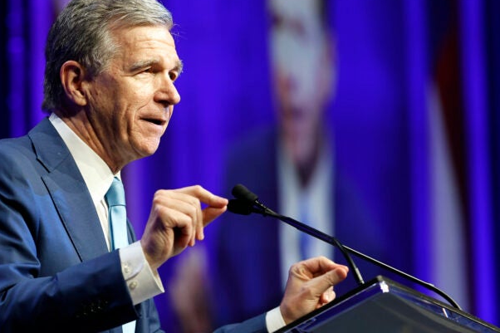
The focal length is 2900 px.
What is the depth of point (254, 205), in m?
3.86
